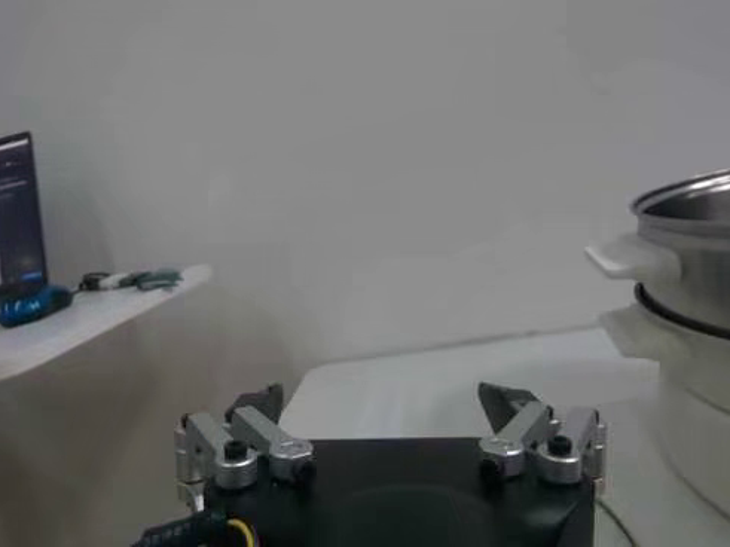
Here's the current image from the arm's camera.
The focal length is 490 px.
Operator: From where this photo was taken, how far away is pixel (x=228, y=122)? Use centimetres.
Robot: About 74 centimetres
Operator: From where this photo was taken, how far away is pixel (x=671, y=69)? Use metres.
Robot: About 0.63 metres
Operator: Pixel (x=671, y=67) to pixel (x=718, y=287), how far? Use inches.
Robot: About 18 inches
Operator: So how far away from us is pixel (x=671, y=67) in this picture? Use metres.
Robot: About 0.63 metres
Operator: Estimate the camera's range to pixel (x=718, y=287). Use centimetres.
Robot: About 30 centimetres
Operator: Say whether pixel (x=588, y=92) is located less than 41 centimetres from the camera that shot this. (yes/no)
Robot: No
